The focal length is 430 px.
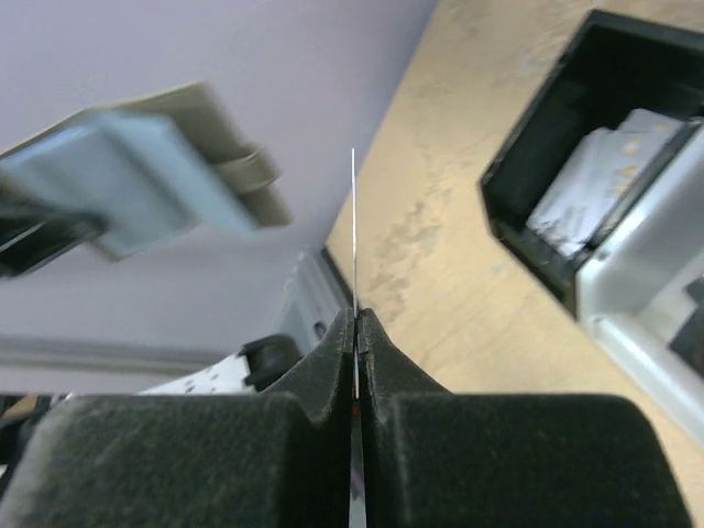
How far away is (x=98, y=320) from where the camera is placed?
724 mm

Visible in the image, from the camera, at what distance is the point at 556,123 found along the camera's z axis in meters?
0.330

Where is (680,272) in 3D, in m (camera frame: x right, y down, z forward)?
(0.211, 0.002, 0.280)

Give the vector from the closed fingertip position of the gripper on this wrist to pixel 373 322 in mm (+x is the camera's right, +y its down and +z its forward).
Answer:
(5, 0, -24)

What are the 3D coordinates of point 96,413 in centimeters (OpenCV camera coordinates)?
(-2.1, 1.1, 3.4)

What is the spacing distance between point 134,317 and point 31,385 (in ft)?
0.623

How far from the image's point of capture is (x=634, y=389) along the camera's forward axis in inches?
11.73

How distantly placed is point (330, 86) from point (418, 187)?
21.9cm

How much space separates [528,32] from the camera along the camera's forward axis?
43.9cm

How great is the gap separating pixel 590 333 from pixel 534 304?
0.084 m

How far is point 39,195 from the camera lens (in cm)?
26.6

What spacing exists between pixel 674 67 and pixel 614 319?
164mm

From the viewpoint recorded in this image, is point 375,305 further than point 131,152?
Yes

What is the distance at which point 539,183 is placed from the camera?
1.192 feet

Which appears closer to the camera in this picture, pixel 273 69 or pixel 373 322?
pixel 373 322

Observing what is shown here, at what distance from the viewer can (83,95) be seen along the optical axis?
1.762 ft

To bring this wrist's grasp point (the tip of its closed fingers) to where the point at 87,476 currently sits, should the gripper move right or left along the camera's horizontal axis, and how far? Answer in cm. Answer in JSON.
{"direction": "left", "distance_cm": 1.9}

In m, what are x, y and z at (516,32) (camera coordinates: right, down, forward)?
(0.167, -0.252, 0.453)

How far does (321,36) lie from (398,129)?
6.47 inches

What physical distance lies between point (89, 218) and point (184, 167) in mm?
96

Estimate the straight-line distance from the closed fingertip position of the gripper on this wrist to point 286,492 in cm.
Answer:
11.4

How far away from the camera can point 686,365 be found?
25.4 centimetres

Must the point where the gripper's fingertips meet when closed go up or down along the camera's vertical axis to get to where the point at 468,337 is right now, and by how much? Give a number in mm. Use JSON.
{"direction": "down", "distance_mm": 52}

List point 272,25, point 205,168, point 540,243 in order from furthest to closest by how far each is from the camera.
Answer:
point 272,25 → point 540,243 → point 205,168

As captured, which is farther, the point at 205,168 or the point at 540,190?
the point at 540,190

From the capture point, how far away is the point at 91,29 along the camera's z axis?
0.506 metres

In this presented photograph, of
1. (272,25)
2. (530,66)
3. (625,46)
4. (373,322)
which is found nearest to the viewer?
(373,322)
